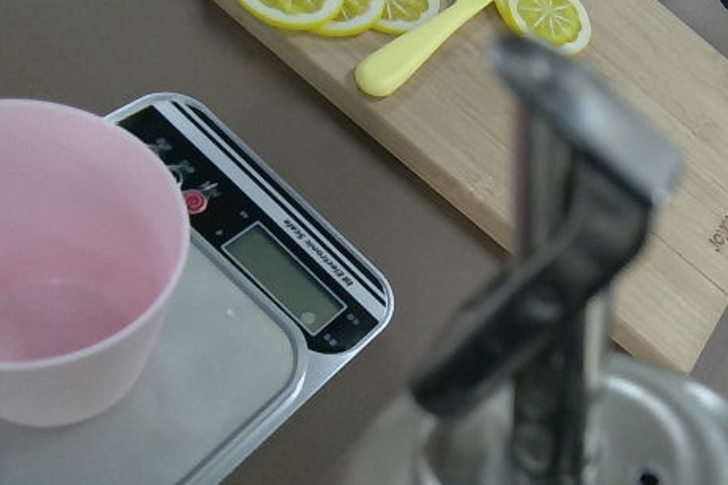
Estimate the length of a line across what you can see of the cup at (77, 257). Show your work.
Actual span: about 9.6 cm
Edges: (77, 109), (77, 421)
Apparent span = 421 - 109 = 312 px
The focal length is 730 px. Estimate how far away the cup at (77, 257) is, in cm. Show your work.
Depth = focal length * actual span / apparent span = 730 * 9.6 / 312 = 22.5 cm
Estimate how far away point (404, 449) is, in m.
0.151
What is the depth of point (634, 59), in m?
0.460
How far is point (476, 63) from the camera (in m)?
0.408
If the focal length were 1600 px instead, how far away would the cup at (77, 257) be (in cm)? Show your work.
Depth = focal length * actual span / apparent span = 1600 * 9.6 / 312 = 49.2 cm
